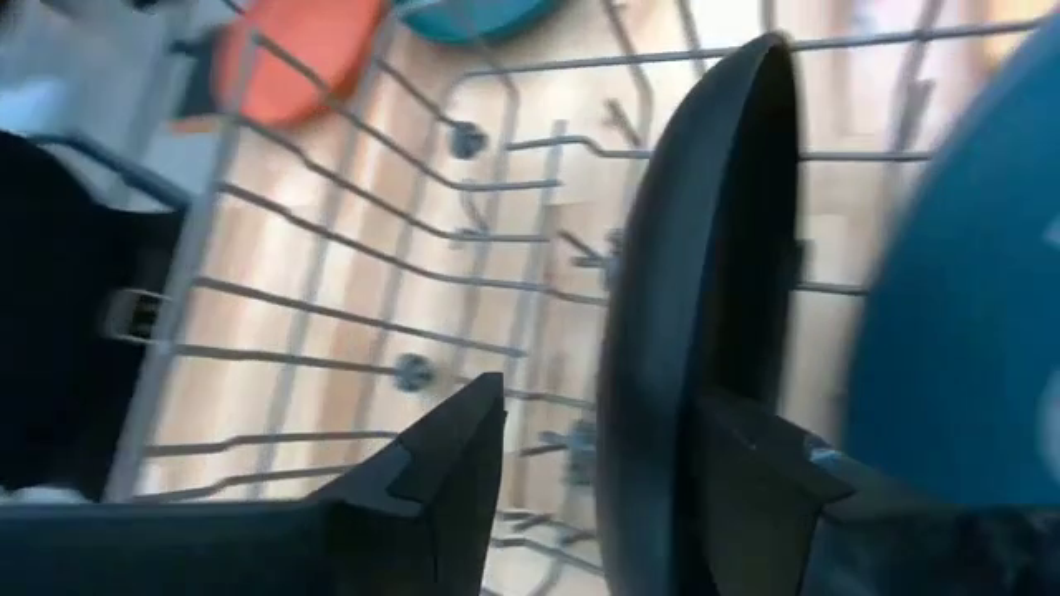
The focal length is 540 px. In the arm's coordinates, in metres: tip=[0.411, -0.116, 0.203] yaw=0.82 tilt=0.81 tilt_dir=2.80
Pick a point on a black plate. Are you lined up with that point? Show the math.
Black plate: at (698, 282)
Where the gripper would land if it went straight down: (699, 461)
Offset right in the image ~ 0.026 m
Offset up in the image ~ 0.015 m
Image right, in the arm's axes = (cos(yaw), sin(yaw)) = (cos(0.82), sin(0.82)) = (0.682, 0.731)
Image up, in the arm's axes = (-sin(yaw), cos(yaw)) = (-0.731, 0.682)
Move = offset right * image right + offset up * image up = 0.026 * (0.682, 0.731) + 0.015 * (-0.731, 0.682) = (0.007, 0.029) m
New position = tip + move = (0.411, -0.116) + (0.007, 0.029) = (0.418, -0.087) m
Distance to move = sqrt(0.007**2 + 0.029**2) = 0.030 m
Lined up (within 0.02 m)? 0.030 >= 0.02, so no
